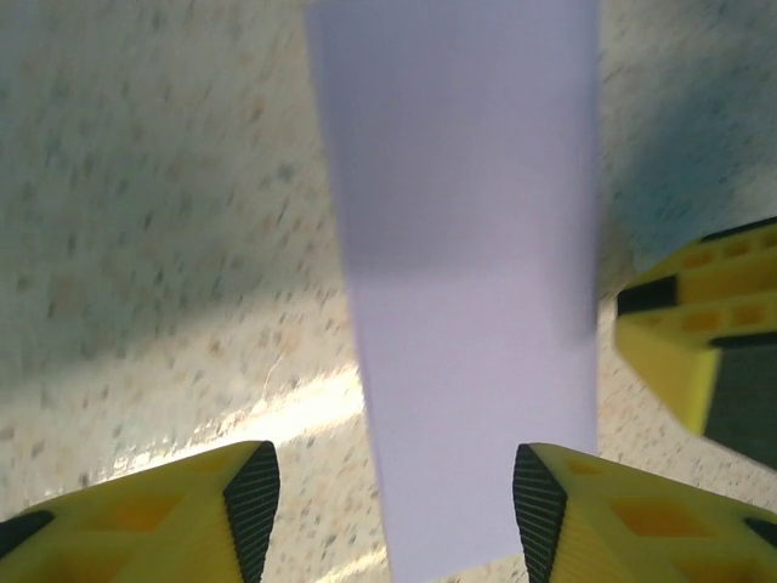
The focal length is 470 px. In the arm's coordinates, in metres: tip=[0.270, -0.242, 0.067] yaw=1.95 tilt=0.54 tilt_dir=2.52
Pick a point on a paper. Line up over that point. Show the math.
Paper: pixel (457, 103)
Spot straight below the gripper: (311, 371)
Gap right in the image ≈ 0.049 m
Gap up in the image ≈ 0.080 m
Image right, in the arm's axes = (cos(yaw), sin(yaw)) = (cos(1.95), sin(1.95)) = (-0.370, 0.929)
Image up, in the arm's axes = (-sin(yaw), cos(yaw)) = (-0.929, -0.370)
Move = gap right × image right + gap up × image up = 0.049 × (-0.370, 0.929) + 0.080 × (-0.929, -0.370) = (-0.092, 0.016) m
New position = tip + move = (0.270, -0.242) + (-0.092, 0.016) = (0.178, -0.226) m
Distance to move = √((-0.092)² + 0.016²) = 0.093 m
Lined up before the move (within 0.02 m)? 0.093 ≥ 0.02, so no
